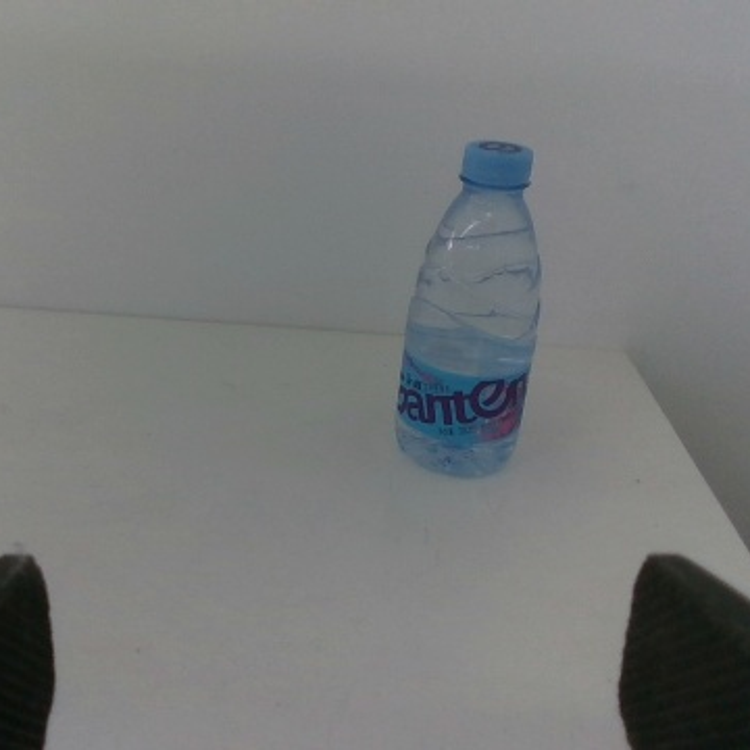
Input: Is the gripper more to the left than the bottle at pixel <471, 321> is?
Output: Yes.
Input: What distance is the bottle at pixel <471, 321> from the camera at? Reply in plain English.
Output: Roughly 44.8 centimeters from the viewpoint.
